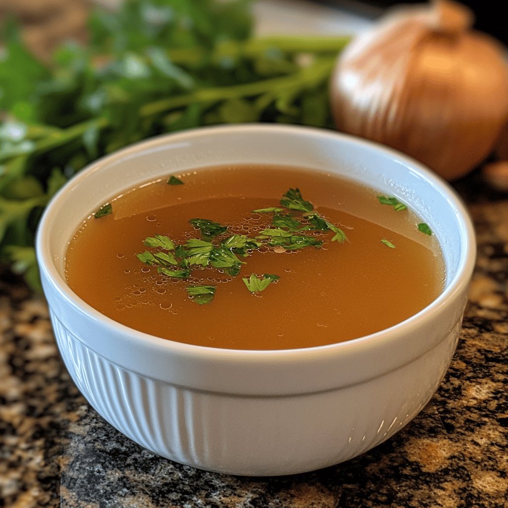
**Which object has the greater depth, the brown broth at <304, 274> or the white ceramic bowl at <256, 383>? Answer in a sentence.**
Out of the brown broth at <304, 274> and the white ceramic bowl at <256, 383>, the one further from the camera is the brown broth.

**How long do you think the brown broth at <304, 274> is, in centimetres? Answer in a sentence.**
The real-world length of the brown broth at <304, 274> comes to approximately 12.0 cm.

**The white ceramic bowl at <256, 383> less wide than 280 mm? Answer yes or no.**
Yes

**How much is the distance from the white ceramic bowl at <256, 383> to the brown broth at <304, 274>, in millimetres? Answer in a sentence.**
The estimated distance from the brown broth at <304, 274> to the white ceramic bowl at <256, 383> is 64 mm.

